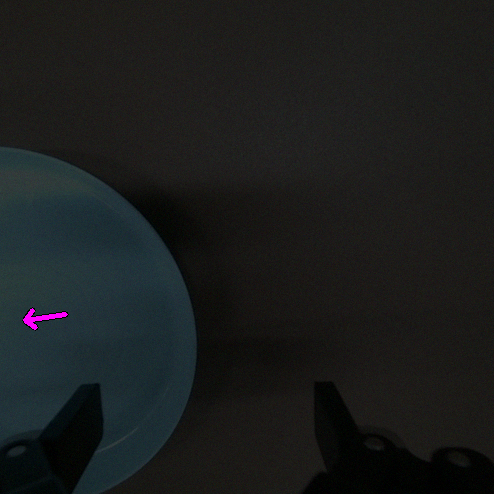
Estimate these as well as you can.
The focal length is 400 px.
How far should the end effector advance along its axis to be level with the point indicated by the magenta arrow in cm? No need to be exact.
5 centimeters
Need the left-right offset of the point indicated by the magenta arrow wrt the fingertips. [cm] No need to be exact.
Left 10 centimeters
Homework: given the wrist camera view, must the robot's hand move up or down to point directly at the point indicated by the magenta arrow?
Up
